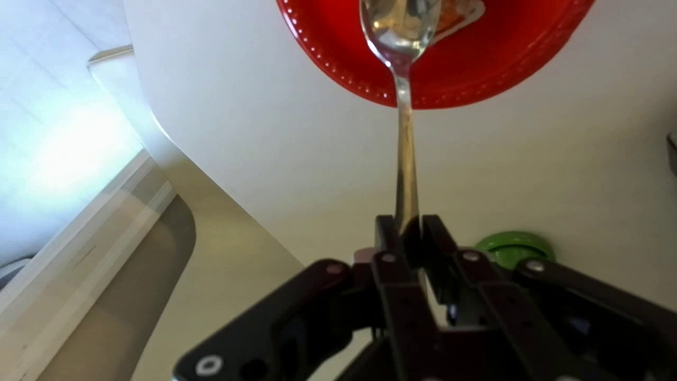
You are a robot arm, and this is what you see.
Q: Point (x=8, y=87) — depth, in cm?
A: Around 129.2 centimeters.
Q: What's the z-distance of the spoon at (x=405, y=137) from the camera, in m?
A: 0.161 meters, roughly.
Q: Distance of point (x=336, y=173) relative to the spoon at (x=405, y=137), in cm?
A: I get 16.0 centimeters.
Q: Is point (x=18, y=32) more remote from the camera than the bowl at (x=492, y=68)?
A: Yes
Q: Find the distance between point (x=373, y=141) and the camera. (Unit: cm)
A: Roughly 28.9 centimeters from the viewpoint.
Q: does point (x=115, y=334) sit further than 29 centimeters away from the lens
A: Yes
